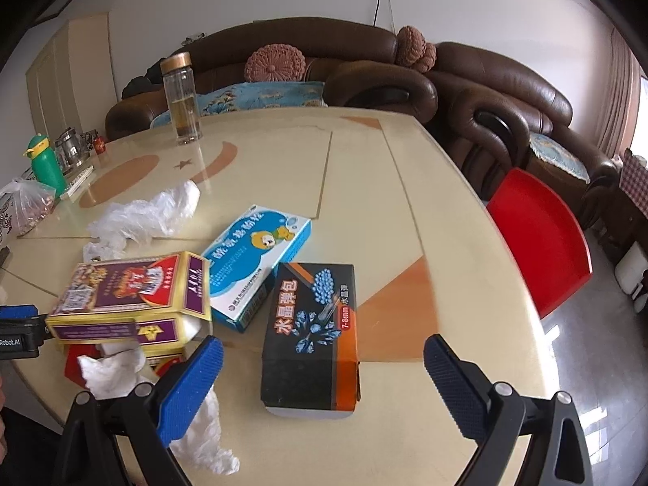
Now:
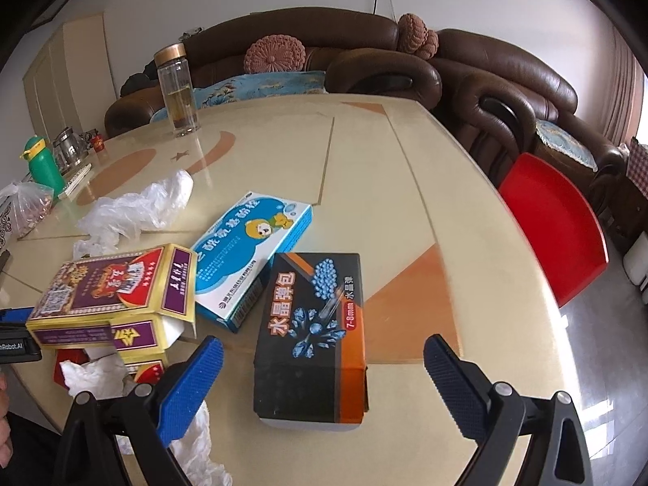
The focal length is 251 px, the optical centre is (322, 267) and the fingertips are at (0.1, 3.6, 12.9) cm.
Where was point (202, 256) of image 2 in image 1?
[212, 263]
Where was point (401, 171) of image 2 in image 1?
[394, 187]
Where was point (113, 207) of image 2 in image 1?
[125, 214]
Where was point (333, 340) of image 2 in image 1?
[330, 339]
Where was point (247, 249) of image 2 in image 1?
[254, 258]
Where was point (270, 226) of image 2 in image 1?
[273, 238]
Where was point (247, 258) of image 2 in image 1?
[253, 266]
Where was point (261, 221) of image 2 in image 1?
[266, 233]
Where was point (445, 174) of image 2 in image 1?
[435, 190]
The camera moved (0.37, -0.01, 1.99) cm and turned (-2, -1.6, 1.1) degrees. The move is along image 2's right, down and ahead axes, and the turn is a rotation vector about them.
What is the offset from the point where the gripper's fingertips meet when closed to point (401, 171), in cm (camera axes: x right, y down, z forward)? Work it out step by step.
Same point in image 1: (394, 187)
Lens distortion: small
Corrected for the turn = (394, 187) rotated by (2, 1.6, -1.1) degrees = (401, 175)
Shift in y = 175 − 171 = 4 px, too small to triangulate
Depth by eye ≈ 26.1 cm
Right of the camera ≈ 9.0 cm
Down from the camera ≈ -10.9 cm
From the fingertips = (right, down, depth) − fingertips = (9.0, -10.9, 26.1) − (0.1, 3.6, 12.9) = (8.9, -14.5, 13.2) cm
If I closed now, would that point be between the fingertips? no
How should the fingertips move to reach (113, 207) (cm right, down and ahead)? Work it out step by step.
Same point in image 1: (125, 214)
Lens distortion: too large to triangulate
Depth by eye ≈ 15.5 cm
Right of the camera ≈ -17.9 cm
Down from the camera ≈ -5.1 cm
From the fingertips = (right, down, depth) − fingertips = (-17.9, -5.1, 15.5) − (0.1, 3.6, 12.9) = (-18.0, -8.7, 2.6) cm
If I closed now, would that point be between the fingertips? no
